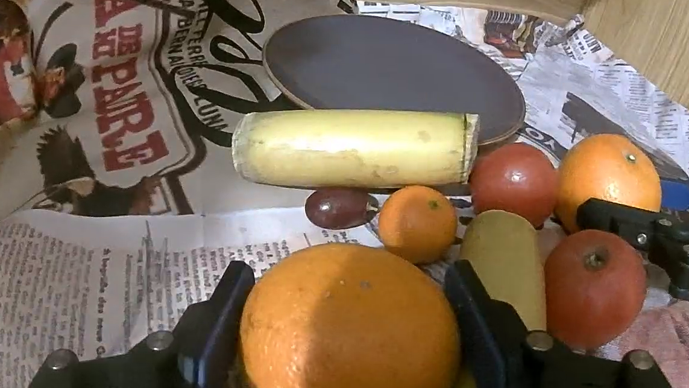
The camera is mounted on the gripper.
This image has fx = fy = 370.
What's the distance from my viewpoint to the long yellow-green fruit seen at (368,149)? 15.4 cm
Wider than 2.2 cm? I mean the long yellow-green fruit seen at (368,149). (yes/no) yes
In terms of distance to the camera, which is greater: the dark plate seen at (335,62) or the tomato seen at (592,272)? the dark plate
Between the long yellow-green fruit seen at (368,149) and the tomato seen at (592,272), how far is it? 10.3 cm
